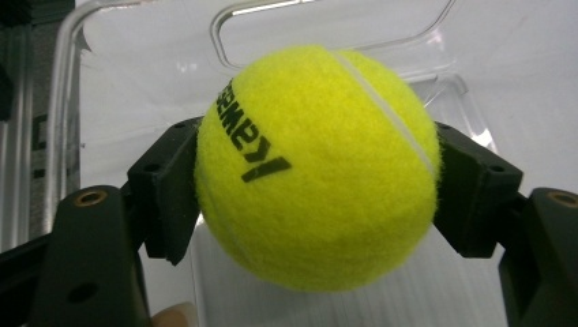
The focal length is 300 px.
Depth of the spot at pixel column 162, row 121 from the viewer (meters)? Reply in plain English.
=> Approximately 0.163 metres.
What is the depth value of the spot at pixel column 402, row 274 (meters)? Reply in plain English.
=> The spot at pixel column 402, row 274 sits about 0.127 metres away.
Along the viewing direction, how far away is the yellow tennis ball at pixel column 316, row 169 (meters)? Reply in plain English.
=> Roughly 0.050 metres.
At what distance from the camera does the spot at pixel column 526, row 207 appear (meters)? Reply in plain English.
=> I'd say 0.069 metres.
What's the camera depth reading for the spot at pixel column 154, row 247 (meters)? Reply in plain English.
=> The camera is 0.078 metres from the spot at pixel column 154, row 247.
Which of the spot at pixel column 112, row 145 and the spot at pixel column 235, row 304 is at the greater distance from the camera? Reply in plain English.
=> Farther: the spot at pixel column 112, row 145
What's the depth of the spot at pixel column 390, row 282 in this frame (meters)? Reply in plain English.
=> Looks like 0.126 metres.
